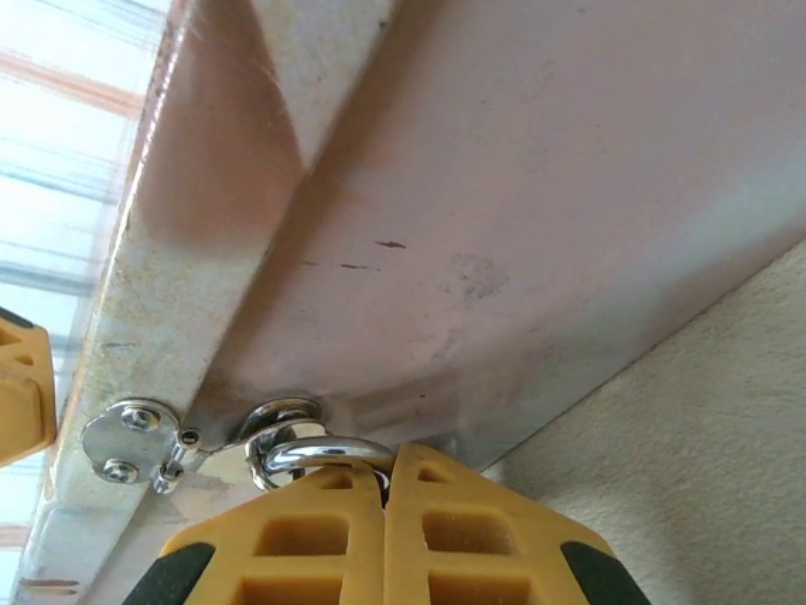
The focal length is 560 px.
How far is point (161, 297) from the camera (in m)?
0.062
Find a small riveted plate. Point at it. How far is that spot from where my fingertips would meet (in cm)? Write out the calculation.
Where the fingertips would meet: pixel (388, 478), depth: about 9.4 cm
Small riveted plate: pixel (135, 433), depth: about 7.9 cm
Ahead = object depth - fingertip depth = 7.9 - 9.4 = -1.5 cm
Right of the fingertips: about -3.6 cm
Down from the fingertips: about -1.2 cm
Distance = sqrt(ahead^2 + right^2 + down^2) = sqrt((-1.5)^2 + (-3.6)^2 + (-1.2)^2) = 4.1 cm
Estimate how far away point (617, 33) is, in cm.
4.9
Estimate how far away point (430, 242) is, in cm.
6.6
